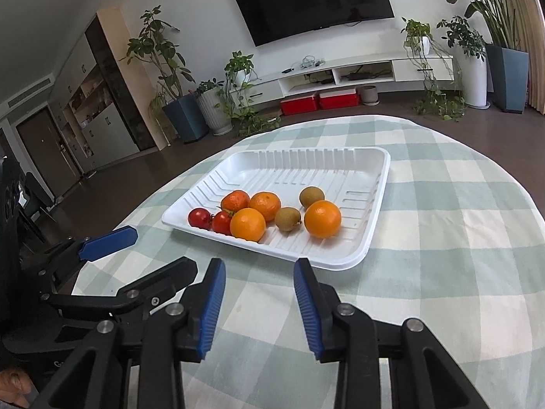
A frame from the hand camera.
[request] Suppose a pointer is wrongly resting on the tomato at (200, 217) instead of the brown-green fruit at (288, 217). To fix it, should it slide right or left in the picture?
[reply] right
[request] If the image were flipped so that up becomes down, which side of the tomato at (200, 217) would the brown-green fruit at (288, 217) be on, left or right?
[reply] right
